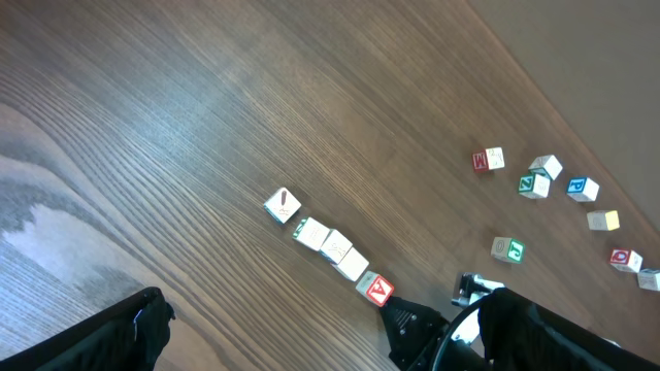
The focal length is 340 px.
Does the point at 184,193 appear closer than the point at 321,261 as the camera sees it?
Yes

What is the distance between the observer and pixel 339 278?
42.7cm

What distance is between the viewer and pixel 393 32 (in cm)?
48.3

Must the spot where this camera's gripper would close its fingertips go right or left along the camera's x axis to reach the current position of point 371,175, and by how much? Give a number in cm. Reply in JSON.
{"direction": "right", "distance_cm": 5.7}

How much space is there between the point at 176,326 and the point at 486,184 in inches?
18.16

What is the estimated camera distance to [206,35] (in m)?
0.399

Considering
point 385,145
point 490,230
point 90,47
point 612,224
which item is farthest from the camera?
point 612,224

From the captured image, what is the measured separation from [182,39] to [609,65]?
0.745 meters

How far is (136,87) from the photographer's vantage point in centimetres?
37.1

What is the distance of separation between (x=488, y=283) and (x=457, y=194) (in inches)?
6.37

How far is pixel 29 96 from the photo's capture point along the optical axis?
1.113 feet

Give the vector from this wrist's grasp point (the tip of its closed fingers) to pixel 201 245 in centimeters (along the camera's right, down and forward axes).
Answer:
(-14.5, 3.4, 28.4)

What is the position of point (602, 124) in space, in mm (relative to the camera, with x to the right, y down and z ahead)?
(500, -115, 608)

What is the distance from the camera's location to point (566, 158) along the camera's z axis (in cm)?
57.2

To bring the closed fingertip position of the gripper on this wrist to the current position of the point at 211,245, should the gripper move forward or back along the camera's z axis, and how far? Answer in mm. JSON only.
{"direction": "forward", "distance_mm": 287}

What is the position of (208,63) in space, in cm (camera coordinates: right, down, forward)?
(-14.5, -14.7, 39.8)

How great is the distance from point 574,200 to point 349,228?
0.420 metres

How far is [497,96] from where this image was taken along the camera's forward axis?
535 mm

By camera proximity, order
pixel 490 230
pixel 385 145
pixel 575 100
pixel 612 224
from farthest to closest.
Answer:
pixel 575 100 > pixel 612 224 > pixel 490 230 > pixel 385 145

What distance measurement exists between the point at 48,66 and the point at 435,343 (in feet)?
1.609

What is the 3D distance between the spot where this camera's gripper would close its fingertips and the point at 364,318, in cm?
36.8

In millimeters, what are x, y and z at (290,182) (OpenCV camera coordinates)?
(-50, -4, 417)

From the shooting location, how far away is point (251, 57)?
0.414 metres

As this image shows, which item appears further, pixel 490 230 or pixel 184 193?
pixel 490 230

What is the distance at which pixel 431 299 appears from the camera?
46.7cm

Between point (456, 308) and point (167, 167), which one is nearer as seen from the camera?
point (167, 167)

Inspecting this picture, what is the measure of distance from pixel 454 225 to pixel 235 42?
0.386 metres
